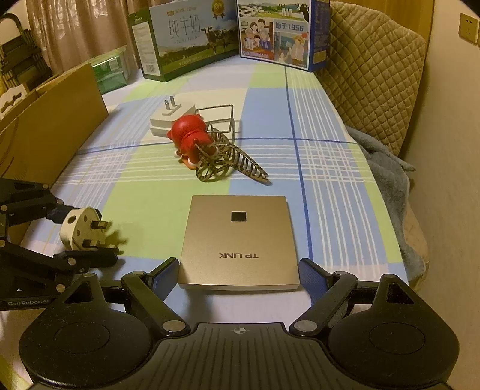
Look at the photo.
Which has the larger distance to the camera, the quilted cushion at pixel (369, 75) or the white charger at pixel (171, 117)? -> The quilted cushion is further away.
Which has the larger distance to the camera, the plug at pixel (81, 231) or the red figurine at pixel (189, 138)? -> The red figurine is further away.
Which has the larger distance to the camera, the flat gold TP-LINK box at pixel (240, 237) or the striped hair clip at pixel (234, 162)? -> The striped hair clip is further away.
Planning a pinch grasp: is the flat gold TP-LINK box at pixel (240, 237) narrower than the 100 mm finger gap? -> Yes
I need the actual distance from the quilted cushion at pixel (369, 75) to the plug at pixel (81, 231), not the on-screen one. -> Looks like 29.4 in.
